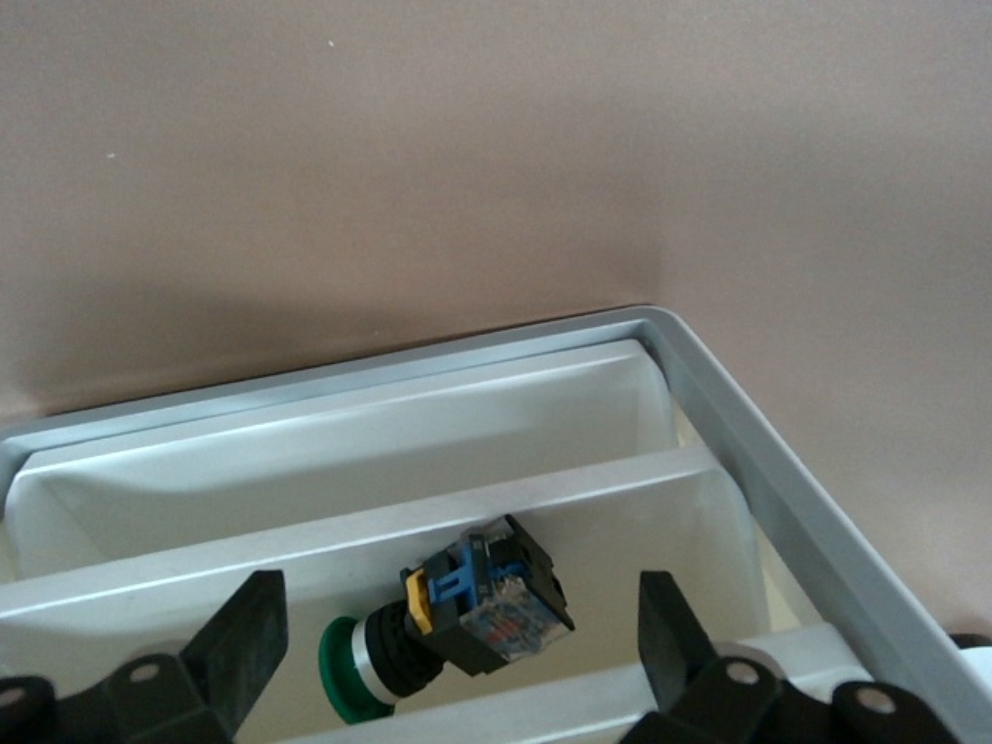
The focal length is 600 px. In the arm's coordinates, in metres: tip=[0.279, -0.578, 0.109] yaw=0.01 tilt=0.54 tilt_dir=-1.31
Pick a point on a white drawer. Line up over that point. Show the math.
White drawer: at (372, 527)
Spot straight below the gripper: (463, 605)
Error right in the image ≈ -0.025 m
Error up in the image ≈ 0.000 m
Image right, in the arm's axes = (cos(yaw), sin(yaw)) = (cos(0.01), sin(0.01)) = (1.000, 0.010)
Image up, in the arm's axes = (-sin(yaw), cos(yaw)) = (-0.010, 1.000)
Move = error right · image right + error up · image up = -0.025 · (1.000, 0.010) + 0.000 · (-0.010, 1.000) = (-0.025, 0.000) m
Goal = tip + move = (0.279, -0.578) + (-0.025, 0.000) = (0.254, -0.578) m
Length of the move = √((-0.025)² + 0.000²) = 0.025 m
Lined up before moving (within 0.02 m)? 0.025 ≥ 0.02, so no
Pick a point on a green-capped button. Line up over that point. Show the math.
Green-capped button: at (351, 690)
Spot straight below the gripper: (463, 605)
Error right in the image ≈ -0.037 m
Error up in the image ≈ -0.047 m
Image right, in the arm's axes = (cos(yaw), sin(yaw)) = (cos(0.01), sin(0.01)) = (1.000, 0.010)
Image up, in the arm's axes = (-sin(yaw), cos(yaw)) = (-0.010, 1.000)
Move = error right · image right + error up · image up = -0.037 · (1.000, 0.010) + (-0.047) · (-0.010, 1.000) = (-0.037, -0.047) m
Goal = tip + move = (0.279, -0.578) + (-0.037, -0.047) = (0.242, -0.625) m
Length of the move = √((-0.037)² + (-0.047)²) = 0.060 m
Lined up before moving (within 0.02 m)? 0.060 ≥ 0.02, so no
